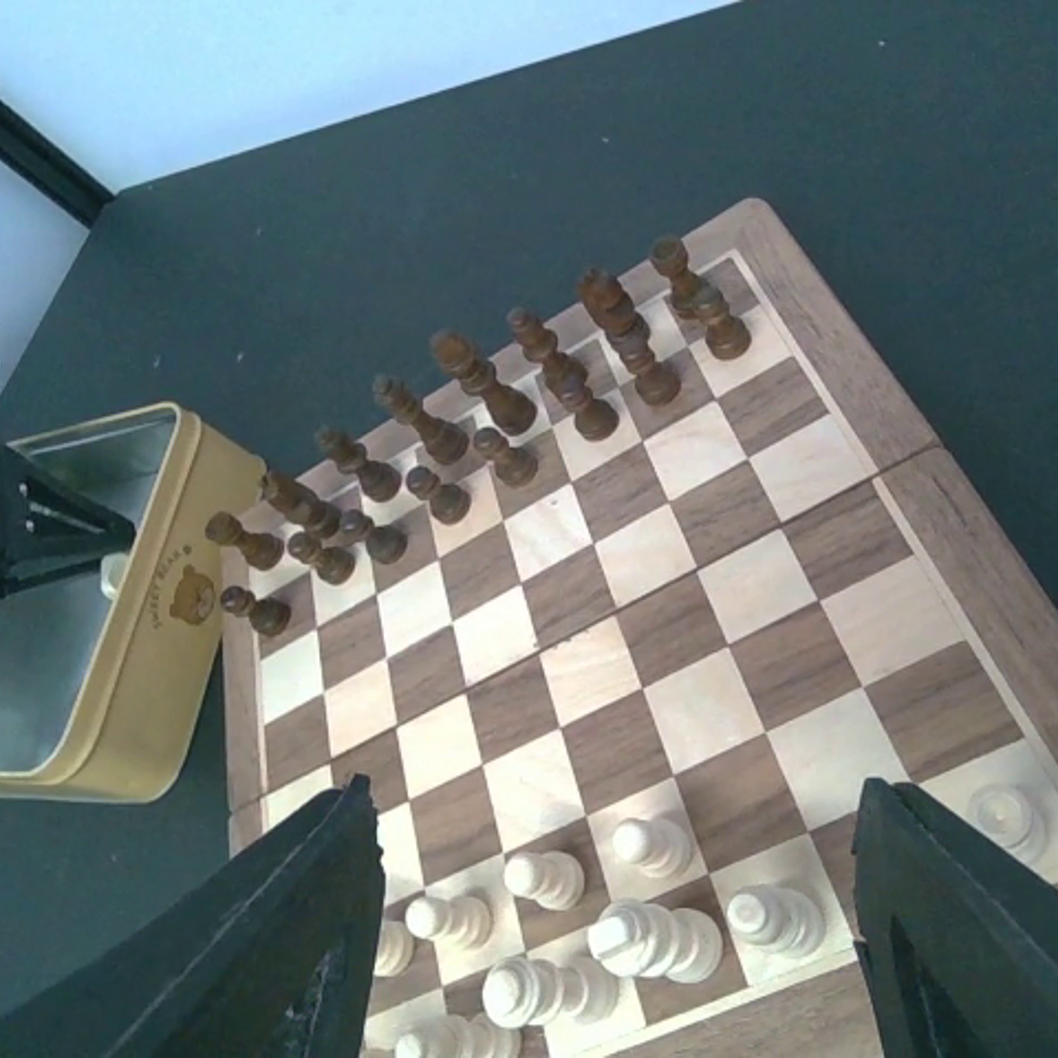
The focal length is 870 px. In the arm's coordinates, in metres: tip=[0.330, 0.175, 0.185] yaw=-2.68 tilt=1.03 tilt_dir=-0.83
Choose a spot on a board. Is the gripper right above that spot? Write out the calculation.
Board: pixel (750, 605)
Spot straight below the gripper: (886, 941)
Offset right in the image ≈ -0.022 m
Offset up in the image ≈ 0.095 m
Image right, in the arm's axes = (cos(yaw), sin(yaw)) = (cos(-2.68), sin(-2.68)) = (-0.895, -0.445)
Image up, in the arm's axes = (-sin(yaw), cos(yaw)) = (0.445, -0.895)
Move = offset right × image right + offset up × image up = -0.022 × (-0.895, -0.445) + 0.095 × (0.445, -0.895) = (0.062, -0.075) m
New position = tip + move = (0.330, 0.175) + (0.062, -0.075) = (0.392, 0.100) m
Length of the move = √(0.062² + (-0.075)²) = 0.097 m
Lined up (within 0.02 m)? 0.097 ≥ 0.02, so no
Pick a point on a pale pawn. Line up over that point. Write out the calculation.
Pale pawn: pixel (549, 880)
Spot straight below the gripper: (886, 941)
Offset right in the image ≈ -0.083 m
Offset up in the image ≈ 0.015 m
Image right, in the arm's axes = (cos(yaw), sin(yaw)) = (cos(-2.68), sin(-2.68)) = (-0.895, -0.445)
Image up, in the arm's axes = (-sin(yaw), cos(yaw)) = (0.445, -0.895)
Move = offset right × image right + offset up × image up = -0.083 × (-0.895, -0.445) + 0.015 × (0.445, -0.895) = (0.081, 0.024) m
New position = tip + move = (0.330, 0.175) + (0.081, 0.024) = (0.411, 0.199) m
Length of the move = √(0.081² + 0.024²) = 0.084 m
Lined up to begin with (within 0.02 m)? 0.084 ≥ 0.02, so no
